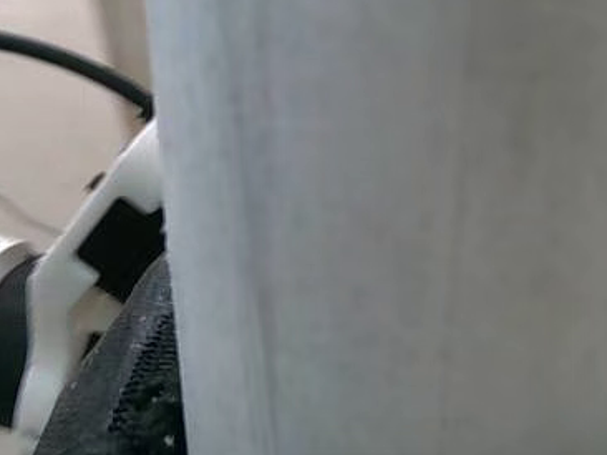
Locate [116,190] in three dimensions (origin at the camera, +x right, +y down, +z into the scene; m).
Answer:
(-0.046, -0.010, 0.167)

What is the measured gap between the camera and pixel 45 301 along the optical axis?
0.18 m

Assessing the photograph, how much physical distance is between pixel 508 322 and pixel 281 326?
0.02m

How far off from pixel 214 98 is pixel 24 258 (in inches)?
7.79

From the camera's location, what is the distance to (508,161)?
0.05m

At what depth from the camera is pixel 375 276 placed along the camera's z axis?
5.2 centimetres

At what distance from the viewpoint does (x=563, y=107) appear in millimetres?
46

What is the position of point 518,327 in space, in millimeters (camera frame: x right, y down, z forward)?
(17, 8, 54)

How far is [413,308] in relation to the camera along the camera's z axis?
5.3 cm

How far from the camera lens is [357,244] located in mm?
51

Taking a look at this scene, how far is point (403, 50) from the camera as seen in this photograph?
0.04 metres

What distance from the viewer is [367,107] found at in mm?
46

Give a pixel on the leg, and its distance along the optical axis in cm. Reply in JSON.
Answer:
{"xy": [437, 151], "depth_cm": 4.7}
